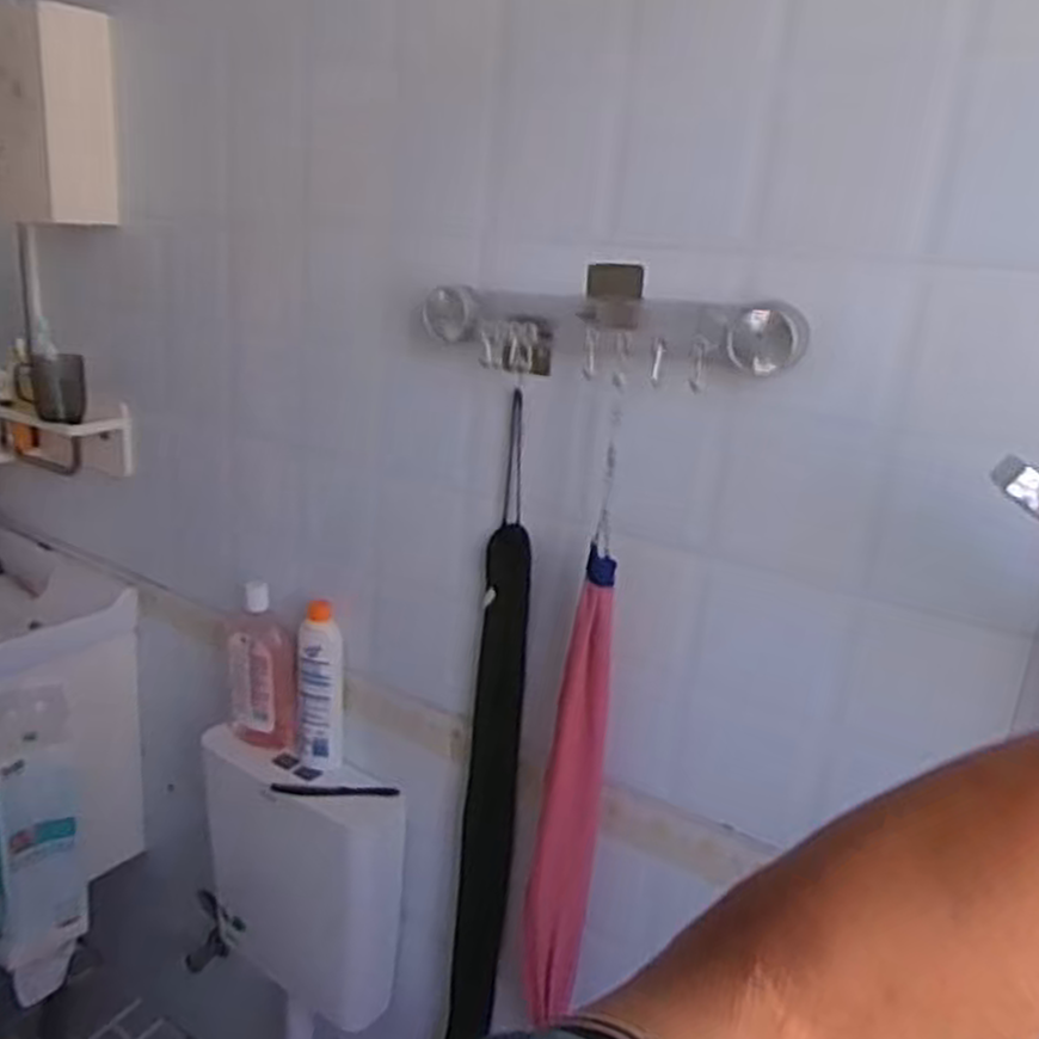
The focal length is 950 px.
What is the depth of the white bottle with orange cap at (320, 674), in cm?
134.3
